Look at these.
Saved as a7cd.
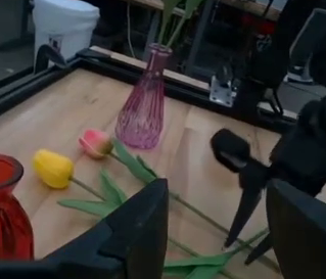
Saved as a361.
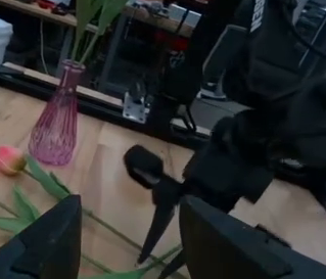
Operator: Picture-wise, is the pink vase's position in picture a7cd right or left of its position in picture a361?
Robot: right
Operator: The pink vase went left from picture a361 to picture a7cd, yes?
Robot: no
